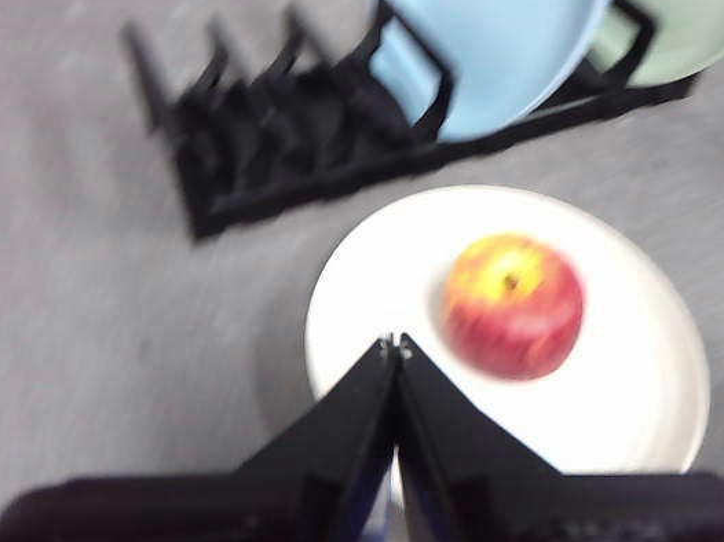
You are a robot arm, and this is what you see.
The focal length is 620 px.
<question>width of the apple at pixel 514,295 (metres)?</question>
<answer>Best guess: 0.068 m.</answer>
